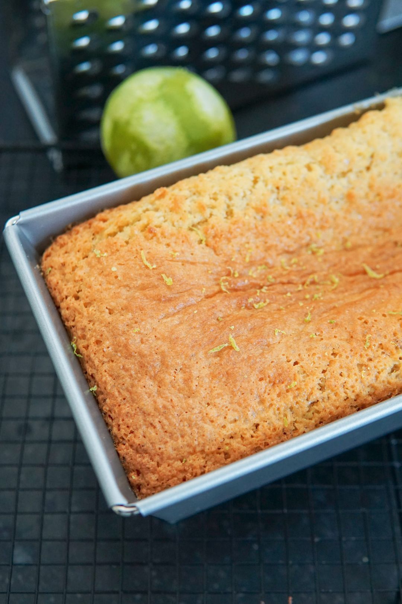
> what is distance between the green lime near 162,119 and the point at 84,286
~8.3 cm
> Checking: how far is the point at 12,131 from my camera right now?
~42.2 cm
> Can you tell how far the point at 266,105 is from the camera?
~43.1 cm
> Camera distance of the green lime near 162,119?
~35.2 cm
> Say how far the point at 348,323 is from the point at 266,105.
~16.1 cm
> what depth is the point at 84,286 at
~31.3 cm
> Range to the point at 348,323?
~31.1 cm
